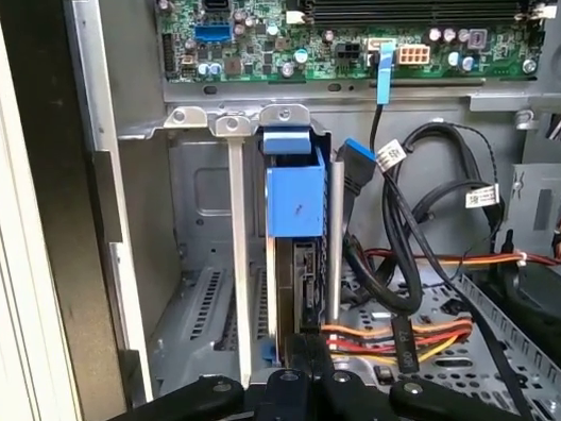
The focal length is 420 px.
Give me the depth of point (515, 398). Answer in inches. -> 6.8 inches
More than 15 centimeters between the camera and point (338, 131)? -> yes
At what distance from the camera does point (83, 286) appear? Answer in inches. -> 5.9 inches
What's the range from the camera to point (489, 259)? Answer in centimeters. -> 26.4 centimeters
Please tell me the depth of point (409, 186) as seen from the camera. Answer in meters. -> 0.320 meters
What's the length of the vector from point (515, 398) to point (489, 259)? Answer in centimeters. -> 10.8 centimeters
